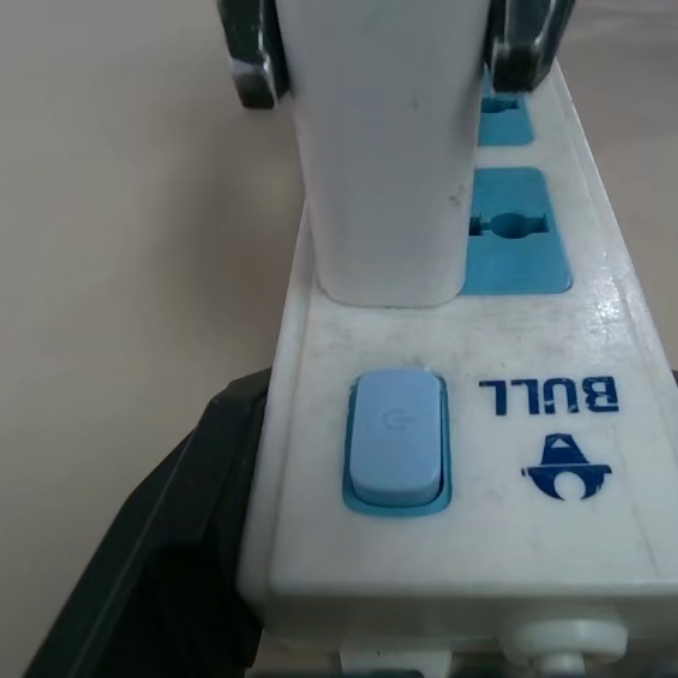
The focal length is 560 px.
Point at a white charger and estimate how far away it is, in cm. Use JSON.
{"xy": [376, 170], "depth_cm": 6.7}
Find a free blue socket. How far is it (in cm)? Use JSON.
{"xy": [519, 233], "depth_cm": 10.0}
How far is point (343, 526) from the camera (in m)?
0.064
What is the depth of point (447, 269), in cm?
8.1
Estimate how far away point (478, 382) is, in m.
0.077
